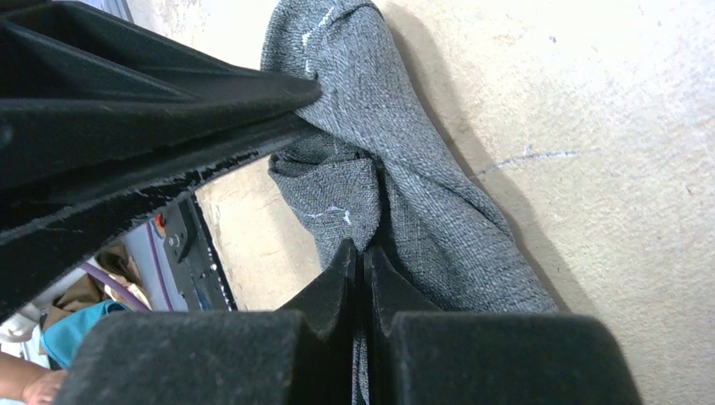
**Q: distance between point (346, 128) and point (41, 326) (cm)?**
77.8

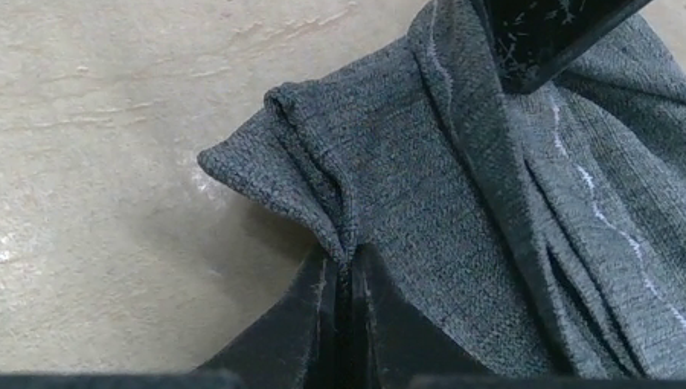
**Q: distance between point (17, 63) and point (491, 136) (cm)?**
11.6

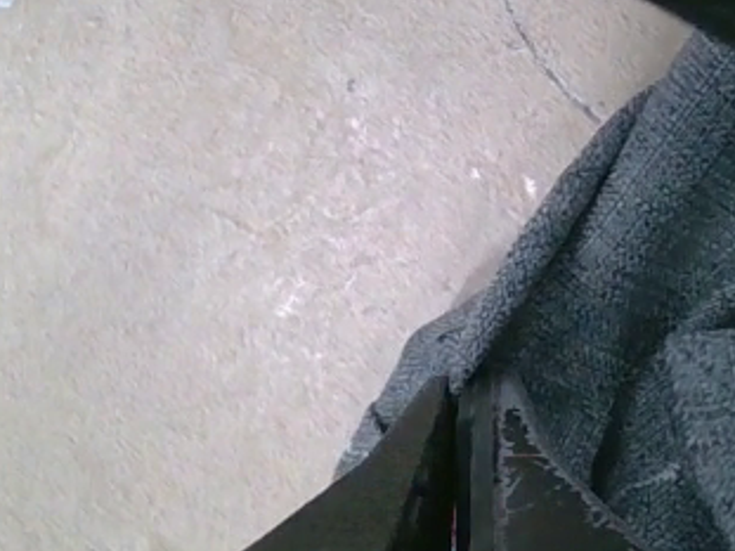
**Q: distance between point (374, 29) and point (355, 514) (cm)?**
11.2

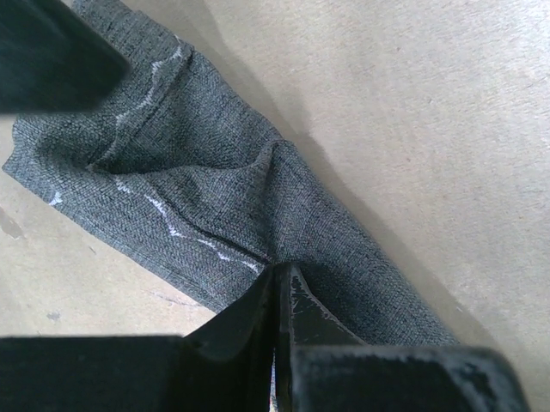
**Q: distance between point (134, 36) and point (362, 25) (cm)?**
8.1

